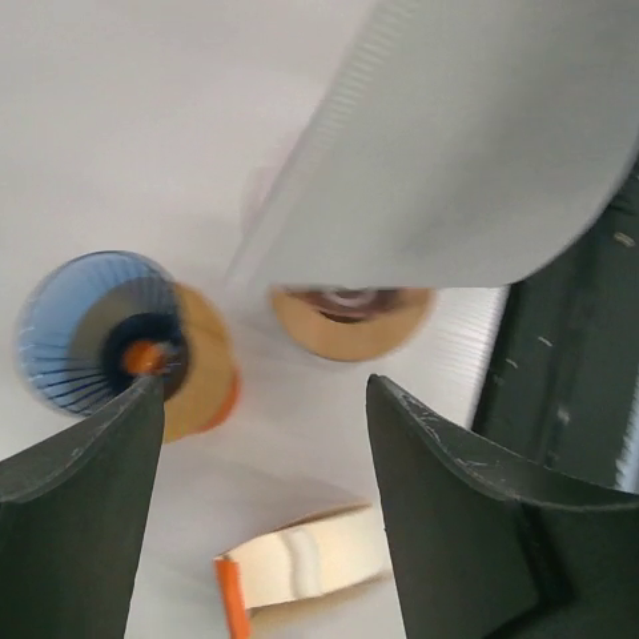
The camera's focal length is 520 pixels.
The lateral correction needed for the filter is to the right.
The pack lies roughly 10.0 inches from the fingertips.
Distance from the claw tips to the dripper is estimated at 9.5 inches.
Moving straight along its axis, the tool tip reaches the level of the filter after 1.3 inches.
